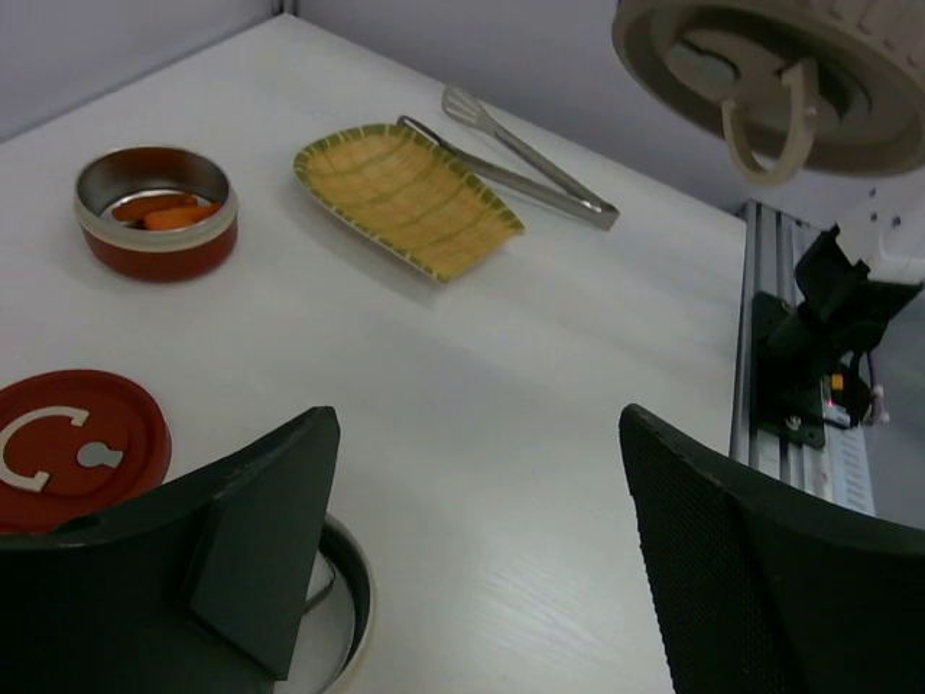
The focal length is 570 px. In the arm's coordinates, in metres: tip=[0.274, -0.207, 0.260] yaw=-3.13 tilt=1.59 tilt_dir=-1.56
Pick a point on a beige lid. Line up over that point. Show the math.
Beige lid: at (814, 83)
Spot straight below the gripper: (383, 650)
Gap right in the image ≈ 0.086 m
Gap up in the image ≈ 0.082 m
Image right, in the arm's axes = (cos(yaw), sin(yaw)) = (cos(-3.13), sin(-3.13)) = (-1.000, -0.012)
Image up, in the arm's axes = (-sin(yaw), cos(yaw)) = (0.012, -1.000)
Move = gap right × image right + gap up × image up = 0.086 × (-1.000, -0.012) + 0.082 × (0.012, -1.000) = (-0.085, -0.083) m
Target = tip + move = (0.274, -0.207) + (-0.085, -0.083) = (0.189, -0.290) m
Distance to move = √((-0.085)² + (-0.083)²) = 0.119 m
Lined up to begin with (within 0.02 m)? 0.119 ≥ 0.02, so no
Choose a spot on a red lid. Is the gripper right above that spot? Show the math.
Red lid: at (84, 437)
Spot straight below the gripper: (383, 650)
Gap right in the image ≈ -0.198 m
Gap up in the image ≈ 0.100 m
Image right, in the arm's axes = (cos(yaw), sin(yaw)) = (cos(-3.13), sin(-3.13)) = (-1.000, -0.012)
Image up, in the arm's axes = (-sin(yaw), cos(yaw)) = (0.012, -1.000)
Move = gap right × image right + gap up × image up = -0.198 × (-1.000, -0.012) + 0.100 × (0.012, -1.000) = (0.199, -0.098) m
Target = tip + move = (0.274, -0.207) + (0.199, -0.098) = (0.473, -0.305) m
Distance to move = √(0.199² + (-0.098)²) = 0.222 m
Lined up (within 0.02 m)? 0.222 ≥ 0.02, so no
